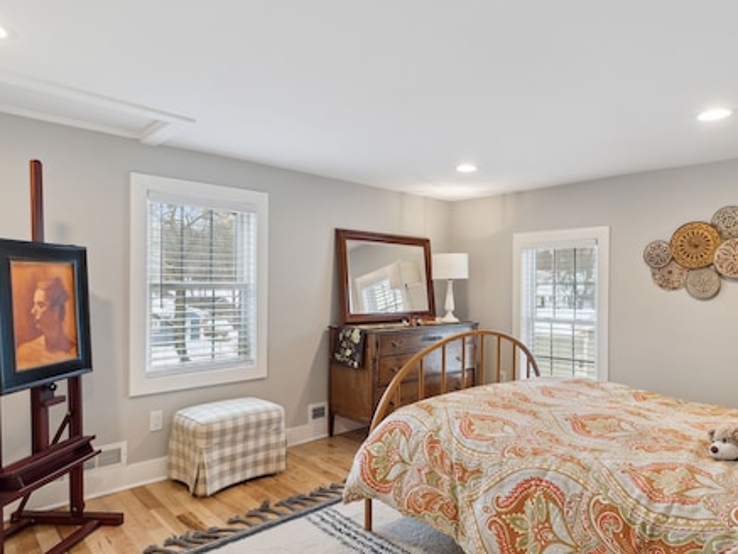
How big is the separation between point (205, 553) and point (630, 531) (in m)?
2.00

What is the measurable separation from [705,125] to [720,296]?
1353 mm

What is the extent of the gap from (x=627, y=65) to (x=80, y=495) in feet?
11.6

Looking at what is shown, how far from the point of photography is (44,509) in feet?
10.0

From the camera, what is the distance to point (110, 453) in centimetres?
326

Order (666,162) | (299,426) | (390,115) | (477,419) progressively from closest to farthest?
1. (477,419)
2. (390,115)
3. (666,162)
4. (299,426)

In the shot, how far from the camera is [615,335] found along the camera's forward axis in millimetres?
3902

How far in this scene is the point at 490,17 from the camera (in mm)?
1715

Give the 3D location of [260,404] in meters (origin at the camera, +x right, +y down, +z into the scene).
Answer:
(-0.75, 0.91, 3.51)

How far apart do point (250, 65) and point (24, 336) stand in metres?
1.65

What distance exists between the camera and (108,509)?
3005 mm

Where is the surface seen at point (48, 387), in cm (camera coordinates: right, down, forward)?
(-165, 58, 270)

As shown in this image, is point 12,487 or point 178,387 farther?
point 178,387

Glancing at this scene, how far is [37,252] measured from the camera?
2.53 m

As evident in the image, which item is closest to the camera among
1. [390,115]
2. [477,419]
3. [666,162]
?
[477,419]

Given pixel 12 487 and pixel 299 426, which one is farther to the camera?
pixel 299 426

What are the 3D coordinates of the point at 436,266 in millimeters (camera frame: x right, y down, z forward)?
(698, -106, 4821)

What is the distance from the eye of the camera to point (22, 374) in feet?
7.80

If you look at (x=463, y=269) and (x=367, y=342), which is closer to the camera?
(x=367, y=342)

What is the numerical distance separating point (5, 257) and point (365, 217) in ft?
9.16

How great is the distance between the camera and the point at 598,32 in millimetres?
1761

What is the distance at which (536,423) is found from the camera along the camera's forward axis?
2.13m

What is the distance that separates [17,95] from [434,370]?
3.36 metres
